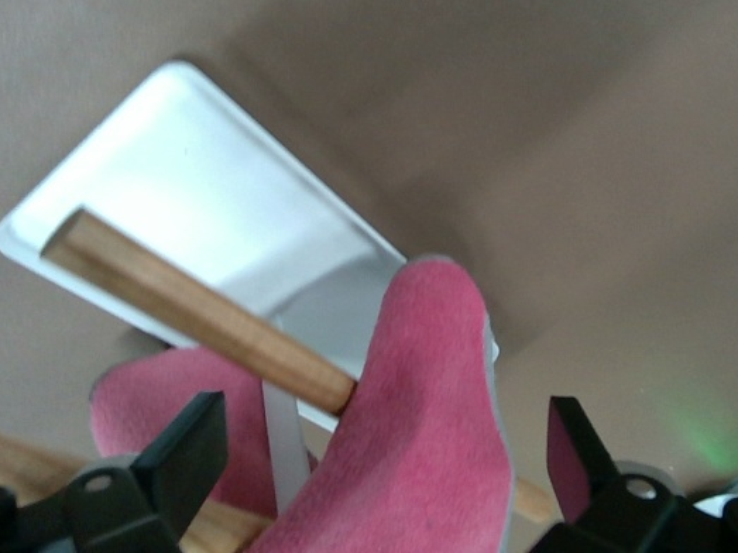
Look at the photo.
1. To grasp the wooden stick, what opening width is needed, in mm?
14 mm
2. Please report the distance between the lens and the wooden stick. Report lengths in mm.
144 mm
